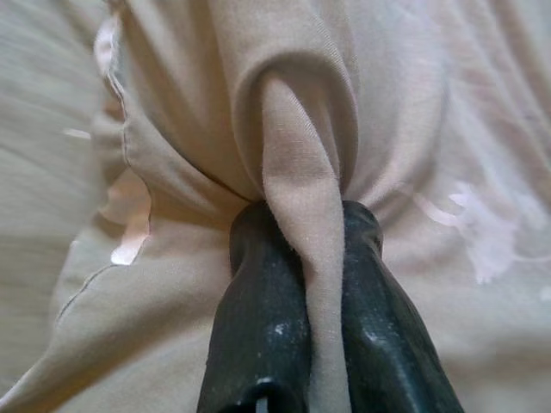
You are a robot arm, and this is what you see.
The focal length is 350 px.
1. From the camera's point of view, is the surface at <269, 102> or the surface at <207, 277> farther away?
surface at <207, 277>
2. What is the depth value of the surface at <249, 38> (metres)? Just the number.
0.063
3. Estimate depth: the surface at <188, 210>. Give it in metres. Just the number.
0.104
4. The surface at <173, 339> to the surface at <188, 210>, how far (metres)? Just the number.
0.037
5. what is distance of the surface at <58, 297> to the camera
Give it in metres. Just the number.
0.101
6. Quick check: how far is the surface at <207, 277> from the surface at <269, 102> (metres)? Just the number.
0.054
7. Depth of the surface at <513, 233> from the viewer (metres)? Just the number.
0.133
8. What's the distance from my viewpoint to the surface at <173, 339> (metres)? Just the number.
0.094
